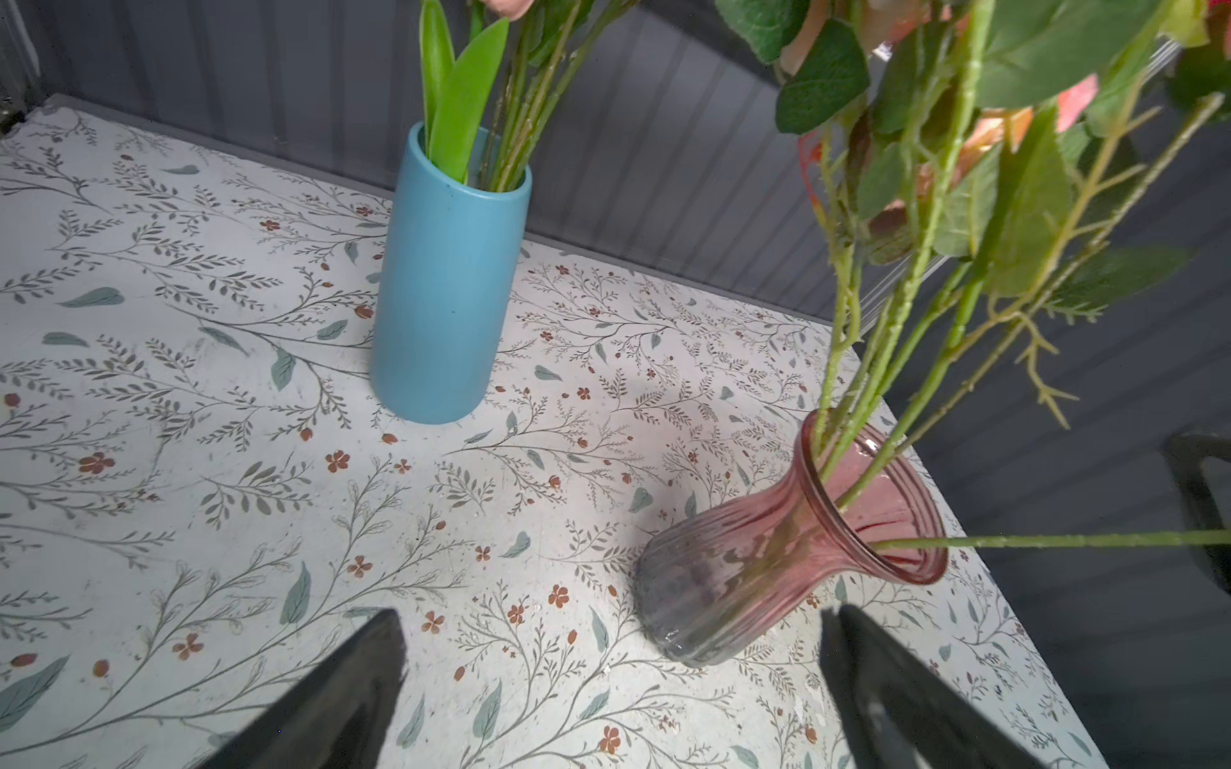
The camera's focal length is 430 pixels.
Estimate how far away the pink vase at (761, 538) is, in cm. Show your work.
Actual size ≈ 21.6 cm
Edges: (635, 586), (921, 479)
Size in pixels = √((921 - 635)² + (586 - 479)²) = 305 px
Distance = focal length × actual size / size in pixels = 430 × 21.6 / 305 = 30.5 cm
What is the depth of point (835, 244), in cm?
19.6
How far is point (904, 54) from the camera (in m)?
0.146
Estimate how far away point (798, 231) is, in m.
0.724
